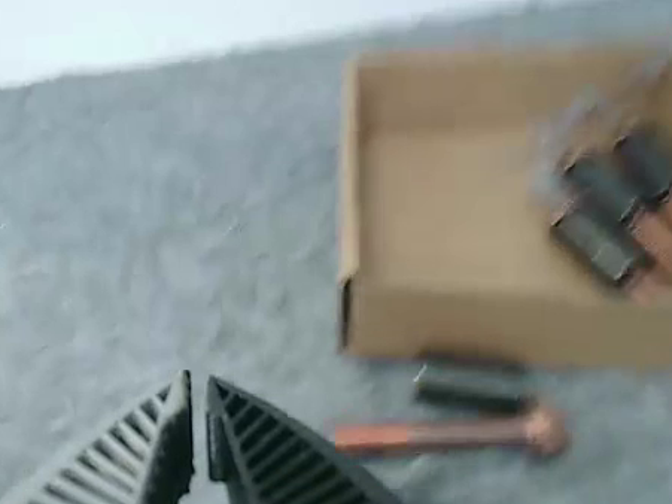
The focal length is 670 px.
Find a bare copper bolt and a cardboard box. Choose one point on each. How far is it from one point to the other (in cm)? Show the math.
Bare copper bolt: pixel (540, 430), depth ≈ 20.9 cm
Cardboard box: pixel (450, 263), depth ≈ 27.4 cm
Difference across the image ≈ 5.4 cm
Depth difference = 27.4 − 20.9 = 6.5 cm
Total distance = √(difference across the image² + depth difference²) = √(5.4² + 6.5²) = 8.5 cm
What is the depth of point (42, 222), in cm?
28.5
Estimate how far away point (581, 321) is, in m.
0.219
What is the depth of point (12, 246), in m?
0.277
